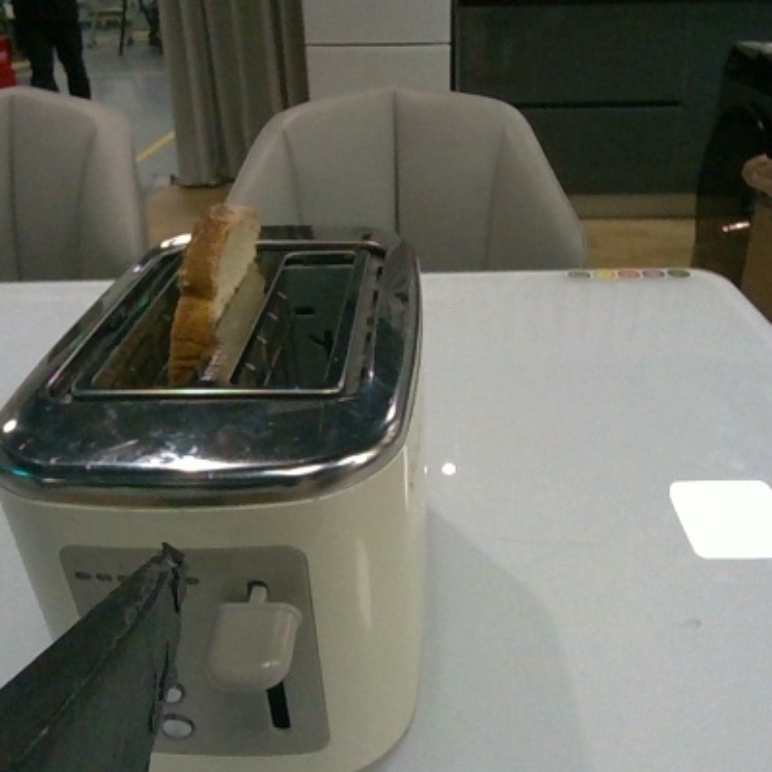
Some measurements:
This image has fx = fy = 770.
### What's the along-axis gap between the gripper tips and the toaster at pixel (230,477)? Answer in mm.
Looks like 118 mm.

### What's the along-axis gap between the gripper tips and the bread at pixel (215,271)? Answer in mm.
Looks like 224 mm.

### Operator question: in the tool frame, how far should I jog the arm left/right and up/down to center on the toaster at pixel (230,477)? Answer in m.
Go 0.063 m left and 0.075 m down.

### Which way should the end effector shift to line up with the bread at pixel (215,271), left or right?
Going by the photo, left.

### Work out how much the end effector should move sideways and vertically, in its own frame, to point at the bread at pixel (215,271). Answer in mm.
The gripper should go 87 mm left and 48 mm down.

